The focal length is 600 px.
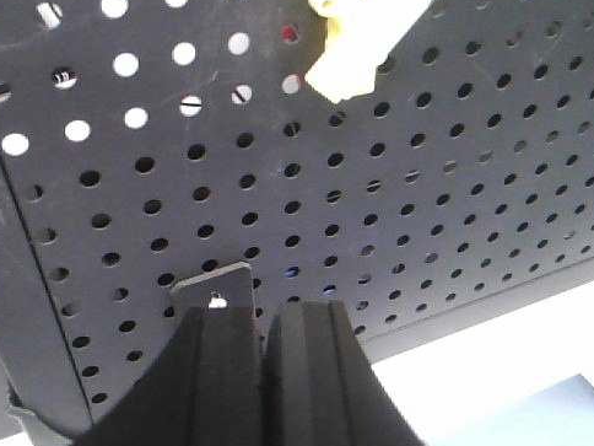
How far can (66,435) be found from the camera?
0.760 feet

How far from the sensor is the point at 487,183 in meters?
0.245

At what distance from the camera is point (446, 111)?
0.212 m

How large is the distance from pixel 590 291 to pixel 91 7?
0.291 m

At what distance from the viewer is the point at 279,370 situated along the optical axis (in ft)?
0.302

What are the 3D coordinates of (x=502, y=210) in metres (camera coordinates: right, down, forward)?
(0.087, -0.005, 0.262)

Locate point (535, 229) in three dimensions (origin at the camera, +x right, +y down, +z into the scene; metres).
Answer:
(0.107, 0.003, 0.280)

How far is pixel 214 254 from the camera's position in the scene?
209 millimetres

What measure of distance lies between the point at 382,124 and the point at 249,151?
47 mm

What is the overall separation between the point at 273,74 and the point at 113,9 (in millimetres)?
49

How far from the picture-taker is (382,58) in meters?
0.166

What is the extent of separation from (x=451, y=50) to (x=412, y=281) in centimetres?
10.7

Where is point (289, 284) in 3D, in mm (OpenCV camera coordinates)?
(-3, 24, 234)

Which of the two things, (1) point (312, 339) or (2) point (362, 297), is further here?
(2) point (362, 297)

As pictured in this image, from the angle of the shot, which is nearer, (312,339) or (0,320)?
(312,339)

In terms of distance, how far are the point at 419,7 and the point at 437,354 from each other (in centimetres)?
19.0

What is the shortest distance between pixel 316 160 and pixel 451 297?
12.3 cm

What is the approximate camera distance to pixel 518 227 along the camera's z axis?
0.279m

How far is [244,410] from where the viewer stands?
0.264ft

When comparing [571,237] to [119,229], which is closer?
[119,229]

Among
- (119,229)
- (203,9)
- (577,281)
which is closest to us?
(203,9)

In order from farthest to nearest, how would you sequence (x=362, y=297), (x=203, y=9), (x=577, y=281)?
(x=577, y=281)
(x=362, y=297)
(x=203, y=9)

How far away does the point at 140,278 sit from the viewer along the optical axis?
201 millimetres
